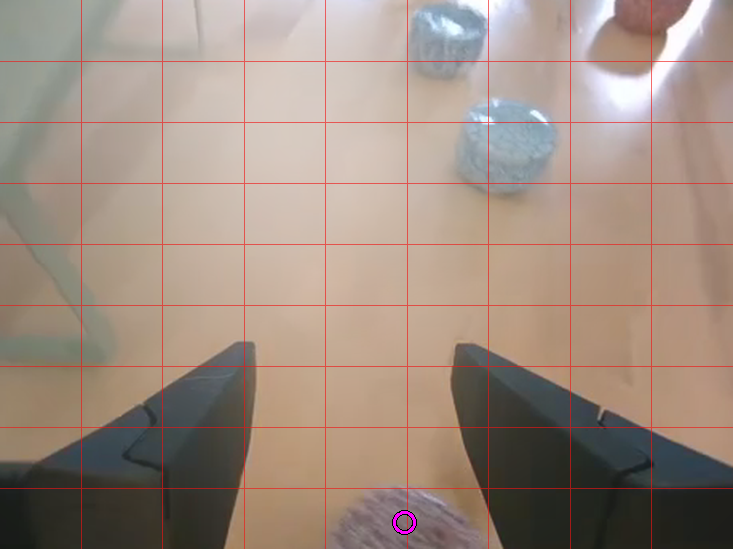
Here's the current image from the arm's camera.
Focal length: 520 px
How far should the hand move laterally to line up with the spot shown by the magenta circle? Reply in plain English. The arm's lateral step to align the jaws with the spot shown by the magenta circle is 3.1 centimetres to the right.
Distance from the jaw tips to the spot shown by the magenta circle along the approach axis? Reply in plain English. Ignoring sideways offset, the spot shown by the magenta circle is ahead of the fingertips along the gripper's pointing direction by 6.8 centimetres.
